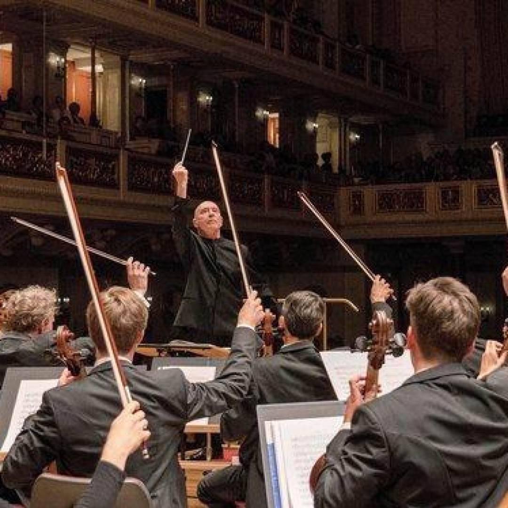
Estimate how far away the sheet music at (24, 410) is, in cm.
508.2
